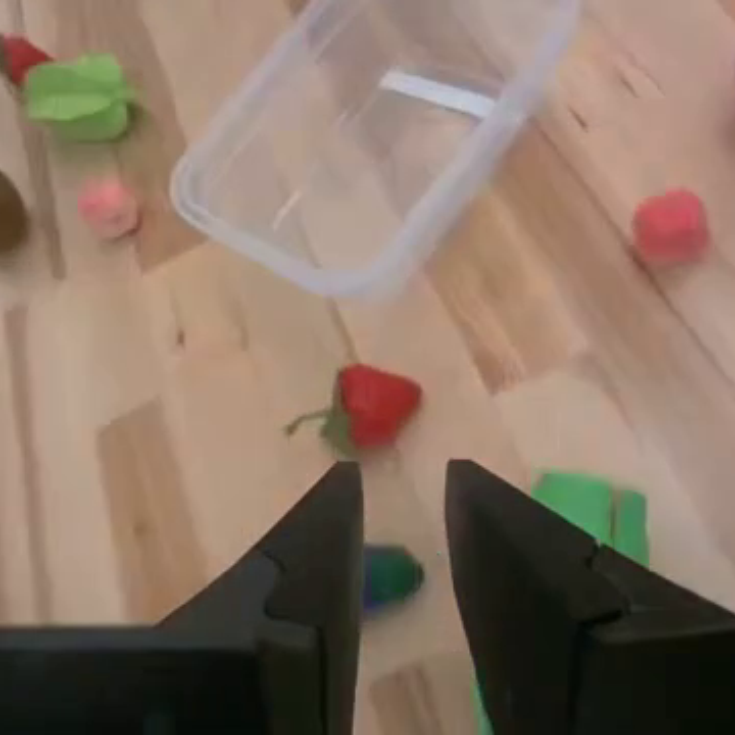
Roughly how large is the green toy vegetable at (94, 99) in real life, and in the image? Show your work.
Actual size ≈ 6.5 cm
Endpoints: (25, 99), (135, 99)
Apparent size = 135 - 25 = 110 px
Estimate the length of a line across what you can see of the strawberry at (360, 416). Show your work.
Actual size ≈ 3.0 cm
Endpoints: (335, 392), (389, 444)
Apparent size = √((389 - 335)² + (444 - 392)²) = 75 px
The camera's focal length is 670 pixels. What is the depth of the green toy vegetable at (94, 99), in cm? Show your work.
Distance = focal length × actual size / apparent size = 670 × 6.5 / 110 = 39.6 cm
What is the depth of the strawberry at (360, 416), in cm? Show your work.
Distance = focal length × actual size / apparent size = 670 × 3.0 / 75 = 26.8 cm
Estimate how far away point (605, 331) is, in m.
0.26
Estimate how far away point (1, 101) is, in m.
0.46
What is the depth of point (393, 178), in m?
0.33
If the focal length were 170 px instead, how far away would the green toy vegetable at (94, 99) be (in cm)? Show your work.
Distance = focal length × actual size / apparent size = 170 × 6.5 / 110 = 10.0 cm
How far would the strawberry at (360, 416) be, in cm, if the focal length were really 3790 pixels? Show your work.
Distance = focal length × actual size / apparent size = 3790 × 3.0 / 75 = 151.6 cm
